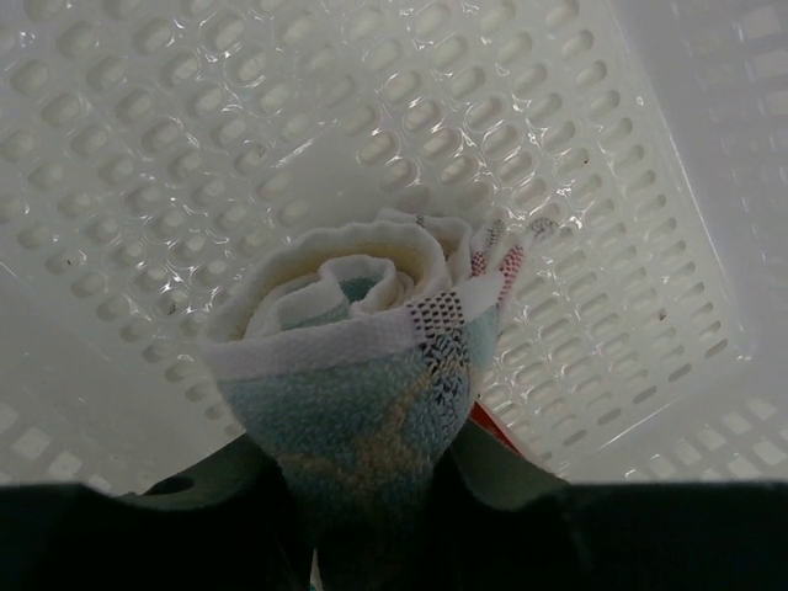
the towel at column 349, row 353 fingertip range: 8 cm
